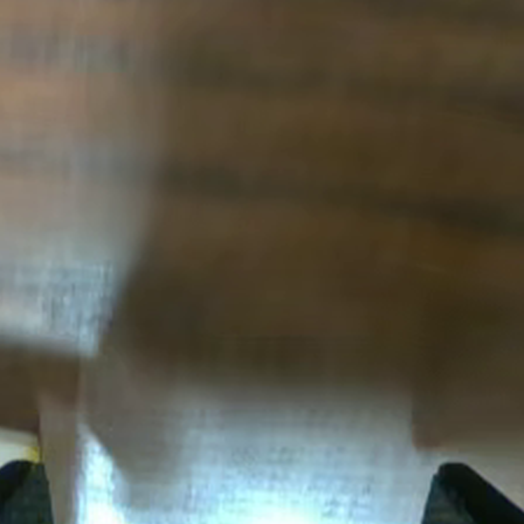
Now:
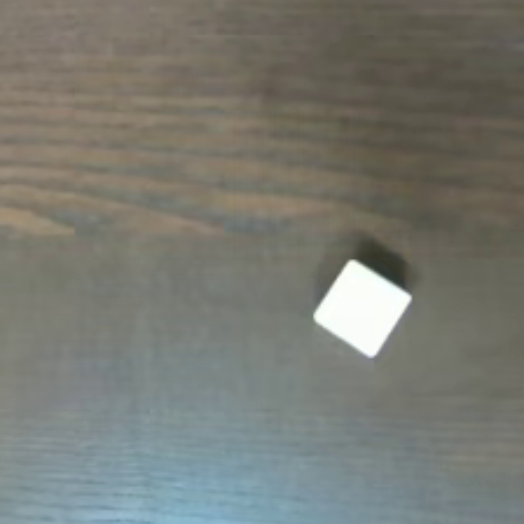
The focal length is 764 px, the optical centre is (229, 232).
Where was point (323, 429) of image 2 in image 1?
out of view
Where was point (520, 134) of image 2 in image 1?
[429, 1]
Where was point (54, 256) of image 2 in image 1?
out of view
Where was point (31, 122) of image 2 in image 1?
out of view
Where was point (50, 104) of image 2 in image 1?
out of view
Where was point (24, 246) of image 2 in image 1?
out of view
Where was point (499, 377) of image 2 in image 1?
out of view
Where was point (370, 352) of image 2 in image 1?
out of view
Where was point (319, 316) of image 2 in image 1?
out of view
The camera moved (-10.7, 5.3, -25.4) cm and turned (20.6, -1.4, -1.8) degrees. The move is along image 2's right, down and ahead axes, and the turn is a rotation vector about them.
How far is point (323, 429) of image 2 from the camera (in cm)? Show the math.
Same point in image 1: out of view, so can't triangulate
Estimated depth ≈ 33.9 cm
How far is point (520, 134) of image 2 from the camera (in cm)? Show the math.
Same point in image 1: (429, 1)
Lens distortion: small
Corrected for the turn = (429, 1) rotated by (-20.6, 1.4, 1.8) degrees = (444, 288)
Parallax in y = 288 - 134 = 154 px
Pixels from centre = 288 - 232 = 56 px
Depth = (focal length · move down - pixels from centre · move ahead) / parallax = (764 · 5.3 - 56 · (-25.4)) / 154 = (4049.2 - (-1422.4)) / 154 = 5471.6 / 154 = 35.5 cm
